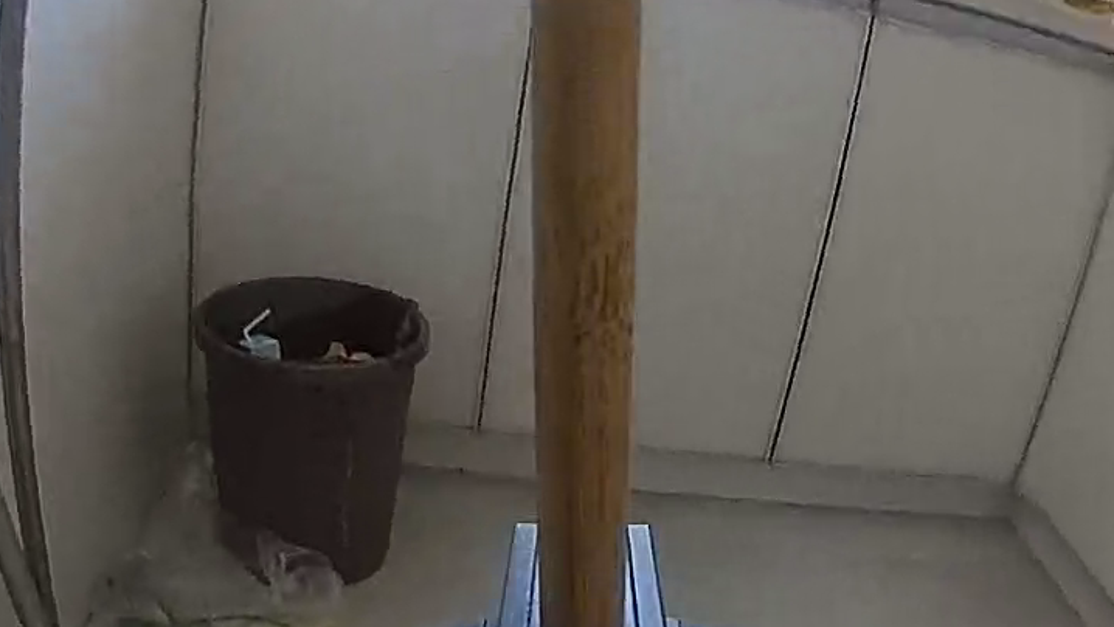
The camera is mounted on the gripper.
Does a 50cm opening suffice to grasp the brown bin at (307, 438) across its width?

Yep

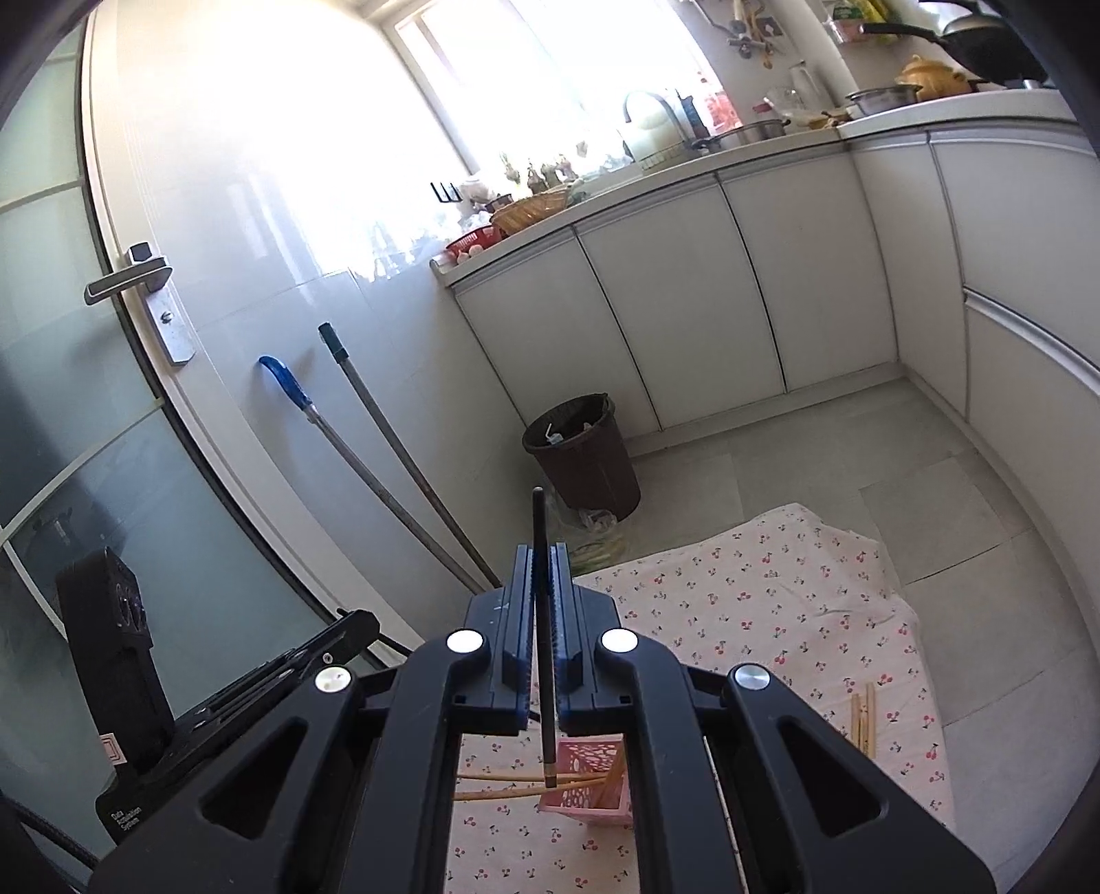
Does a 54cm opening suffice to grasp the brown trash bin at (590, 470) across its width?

Yep

